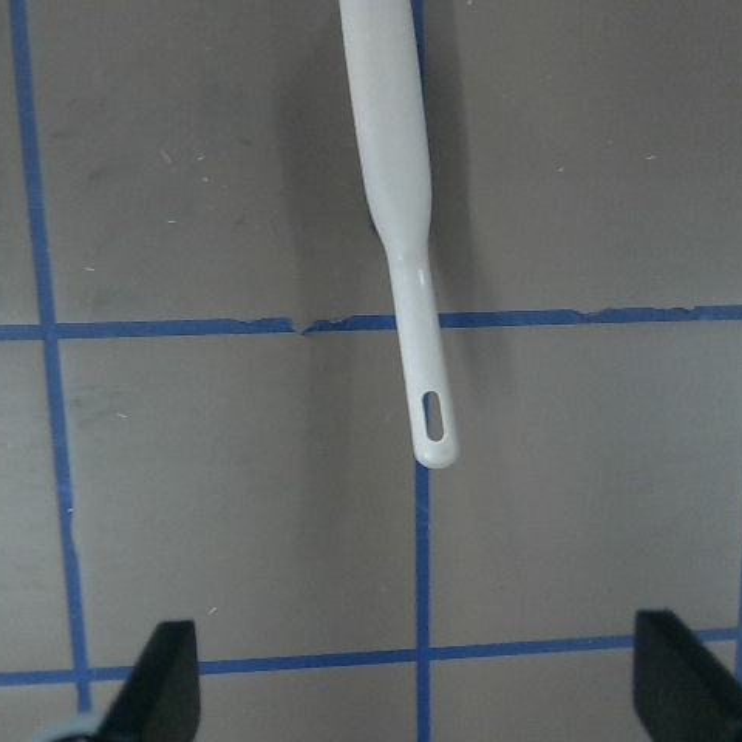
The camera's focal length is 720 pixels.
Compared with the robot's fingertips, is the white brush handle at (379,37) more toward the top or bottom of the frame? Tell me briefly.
The white brush handle at (379,37) is closer to the top edge than the robot's fingertips.

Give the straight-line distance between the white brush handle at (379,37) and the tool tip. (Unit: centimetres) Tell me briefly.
I estimate 32.9 cm.

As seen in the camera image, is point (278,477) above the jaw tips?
Yes.

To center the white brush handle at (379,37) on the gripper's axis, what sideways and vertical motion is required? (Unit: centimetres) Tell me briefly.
You'd move 0.2 cm to the left and 21.4 cm up.

